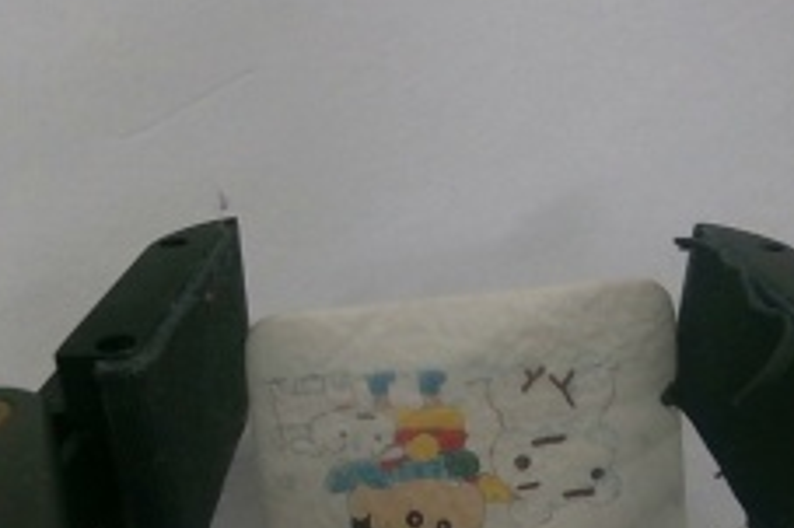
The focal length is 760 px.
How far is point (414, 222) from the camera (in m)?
0.130
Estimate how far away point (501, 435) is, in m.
0.096
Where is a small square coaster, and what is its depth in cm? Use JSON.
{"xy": [466, 431], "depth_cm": 9.5}
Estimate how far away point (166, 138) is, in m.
0.131
